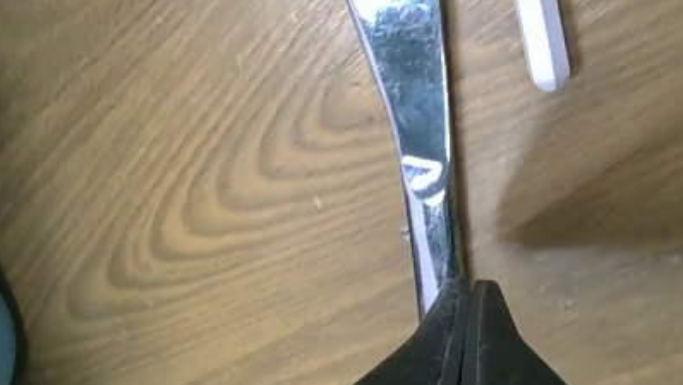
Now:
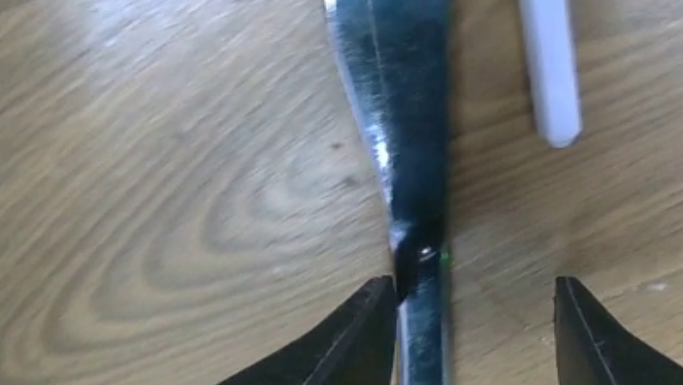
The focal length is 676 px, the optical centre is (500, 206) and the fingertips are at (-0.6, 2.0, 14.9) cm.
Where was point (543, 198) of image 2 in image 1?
[546, 148]
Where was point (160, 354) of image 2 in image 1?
[234, 271]
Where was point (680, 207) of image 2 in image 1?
out of view
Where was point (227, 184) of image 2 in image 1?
[274, 113]
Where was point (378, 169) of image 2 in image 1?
[389, 111]
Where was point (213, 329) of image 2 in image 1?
[273, 252]
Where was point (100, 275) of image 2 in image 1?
[186, 192]
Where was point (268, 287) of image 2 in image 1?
[309, 218]
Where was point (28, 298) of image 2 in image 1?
[138, 207]
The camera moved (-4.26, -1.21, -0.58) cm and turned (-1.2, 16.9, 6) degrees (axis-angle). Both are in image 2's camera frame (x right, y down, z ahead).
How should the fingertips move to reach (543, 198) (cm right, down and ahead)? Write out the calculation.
Match in image 1: (546, 148)
Lens distortion: small
Without the rotation = (546, 148) rotated by (1.2, -16.9, -6) degrees = (337, 138)
Disparity in x = 337 − 543 = -206 px
Pixels from centre = 337 − 500 = -163 px
Depth = (focal length × move right − pixels from centre × move ahead) / disparity = (676 × (-4.26) − (-163) × (-0.58)) / (-206) = (-2879.76 − 94.54) / (-206) = -2974.3 / (-206) = 14.4 cm
Right of the camera = (x − centre x) × depth / focal length = (543 − 500) × 14.4 / 676 = 0.9 cm
Down from the camera = (y − centre y) × depth / focal length = (198 − 206) × 14.4 / 676 = -0.2 cm
From the fingertips = (right, down, depth) − fingertips = (0.9, -0.2, 14.4) − (-0.6, 2.0, 14.9) = (1.5, -2.2, -0.5) cm
Between the fingers? maybe
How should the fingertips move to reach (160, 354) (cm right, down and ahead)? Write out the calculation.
Match in image 1: (234, 271)
Lens distortion: small
Without the rotation = (234, 271) rotated by (1.2, -16.9, -6) degrees = (-24, 311)
Disparity in x = -24 − 160 = -184 px
Pixels from centre = -24 − 500 = -524 px
Depth = (focal length × move right − pixels from centre × move ahead) / disparity = (676 × (-4.26) − (-524) × (-0.58)) / (-184) = (-2879.76 − 303.92) / (-184) = -3183.68 / (-184) = 17.3 cm
Right of the camera = (x − centre x) × depth / focal length = (160 − 500) × 17.3 / 676 = -8.7 cm
Down from the camera = (y − centre y) × depth / focal length = (354 − 206) × 17.3 / 676 = 3.8 cm
From the fingertips = (right, down, depth) − fingertips = (-8.7, 3.8, 17.3) − (-0.6, 2.0, 14.9) = (-8.1, 1.8, 2.4) cm
Between the fingers? no
